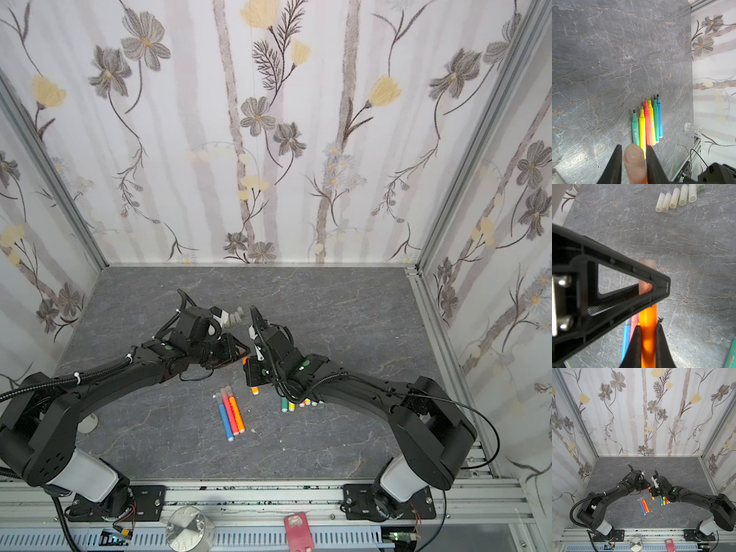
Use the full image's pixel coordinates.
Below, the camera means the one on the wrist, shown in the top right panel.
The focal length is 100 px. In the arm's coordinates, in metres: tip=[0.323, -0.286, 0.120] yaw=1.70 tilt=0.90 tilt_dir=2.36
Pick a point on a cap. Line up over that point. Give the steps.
Cap: at (633, 160)
Going straight down, the gripper lands at: (586, 125)
Gap right in the picture ≈ -0.013 m (measured parallel to the ground, though from here the point appears right of the landing spot)
Gap up in the picture ≈ 0.002 m
Picture right, in the arm's axes = (cos(yaw), sin(yaw)) = (cos(1.70), sin(1.70)) = (-0.129, 0.992)
Picture up, in the arm's axes = (-sin(yaw), cos(yaw)) = (-0.992, -0.129)
Move = gap right × picture right + gap up × picture up = -0.013 × (-0.129, 0.992) + 0.002 × (-0.992, -0.129) = (0.000, -0.013) m
New position = tip + move = (0.323, -0.286) + (0.000, -0.013) = (0.323, -0.299) m
Distance to move = √(0.000² + (-0.013)²) = 0.013 m
Lined up already (within 0.02 m)? 0.013 < 0.02, so yes
